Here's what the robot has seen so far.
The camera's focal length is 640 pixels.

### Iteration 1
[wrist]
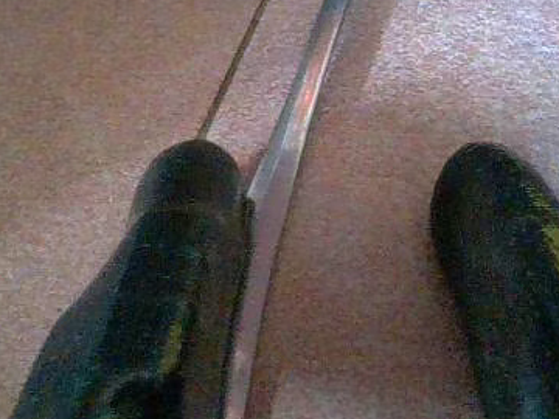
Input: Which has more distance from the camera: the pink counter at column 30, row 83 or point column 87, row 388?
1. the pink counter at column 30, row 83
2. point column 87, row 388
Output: 1

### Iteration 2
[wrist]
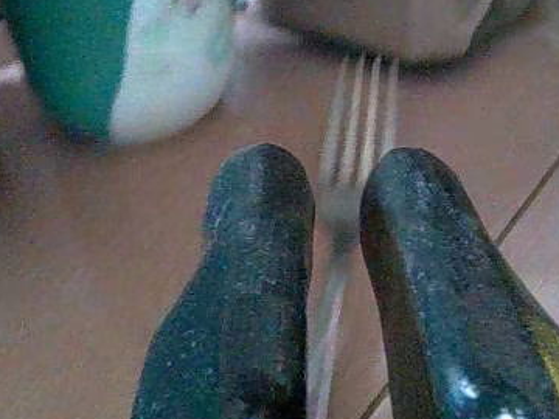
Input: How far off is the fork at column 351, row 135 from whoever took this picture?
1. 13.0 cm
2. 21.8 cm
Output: 2
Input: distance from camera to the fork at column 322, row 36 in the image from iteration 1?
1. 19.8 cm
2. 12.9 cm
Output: 2
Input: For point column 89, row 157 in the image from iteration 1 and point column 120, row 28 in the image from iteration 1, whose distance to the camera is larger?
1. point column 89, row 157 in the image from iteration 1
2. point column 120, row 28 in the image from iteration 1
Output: 2
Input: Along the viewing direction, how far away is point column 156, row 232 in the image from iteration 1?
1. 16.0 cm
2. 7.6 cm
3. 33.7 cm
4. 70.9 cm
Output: 2
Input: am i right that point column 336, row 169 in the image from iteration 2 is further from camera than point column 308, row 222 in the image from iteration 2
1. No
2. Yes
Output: 2
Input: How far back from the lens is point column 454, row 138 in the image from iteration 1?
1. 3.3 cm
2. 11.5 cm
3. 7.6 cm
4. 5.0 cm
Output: 2
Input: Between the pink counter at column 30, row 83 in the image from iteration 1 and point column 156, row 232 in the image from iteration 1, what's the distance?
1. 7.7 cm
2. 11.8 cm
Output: 1
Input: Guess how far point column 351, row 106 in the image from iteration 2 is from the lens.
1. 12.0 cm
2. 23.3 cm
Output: 2
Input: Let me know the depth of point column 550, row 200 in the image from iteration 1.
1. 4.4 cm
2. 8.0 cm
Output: 2
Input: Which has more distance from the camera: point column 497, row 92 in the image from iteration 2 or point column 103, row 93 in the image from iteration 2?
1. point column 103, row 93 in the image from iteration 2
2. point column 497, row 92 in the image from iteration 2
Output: 2
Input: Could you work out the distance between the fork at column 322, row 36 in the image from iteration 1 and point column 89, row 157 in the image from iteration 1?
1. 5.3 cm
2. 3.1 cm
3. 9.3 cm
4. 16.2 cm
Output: 1
